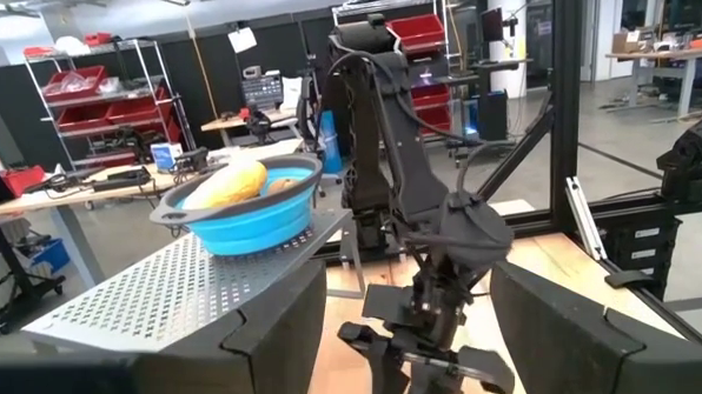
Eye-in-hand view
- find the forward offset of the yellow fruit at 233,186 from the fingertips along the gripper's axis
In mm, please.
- 343mm
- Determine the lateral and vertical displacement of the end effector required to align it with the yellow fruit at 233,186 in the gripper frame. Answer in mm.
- left by 183mm, down by 68mm
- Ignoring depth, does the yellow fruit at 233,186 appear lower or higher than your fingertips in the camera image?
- higher
